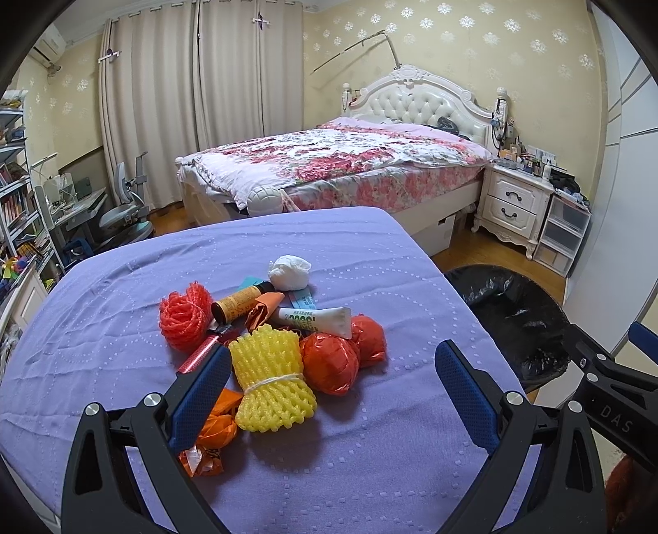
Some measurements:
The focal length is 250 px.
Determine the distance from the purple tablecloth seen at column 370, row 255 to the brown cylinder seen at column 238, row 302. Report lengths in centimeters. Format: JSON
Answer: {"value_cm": 17.7}
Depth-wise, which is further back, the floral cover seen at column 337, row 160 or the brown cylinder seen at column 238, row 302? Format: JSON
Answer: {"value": "floral cover"}
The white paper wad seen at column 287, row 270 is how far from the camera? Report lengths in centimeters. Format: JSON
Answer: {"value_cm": 25.6}
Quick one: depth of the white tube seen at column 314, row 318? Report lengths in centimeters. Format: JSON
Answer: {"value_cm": 19.9}
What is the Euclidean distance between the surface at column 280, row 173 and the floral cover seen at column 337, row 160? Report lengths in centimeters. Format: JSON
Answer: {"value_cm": 24.5}
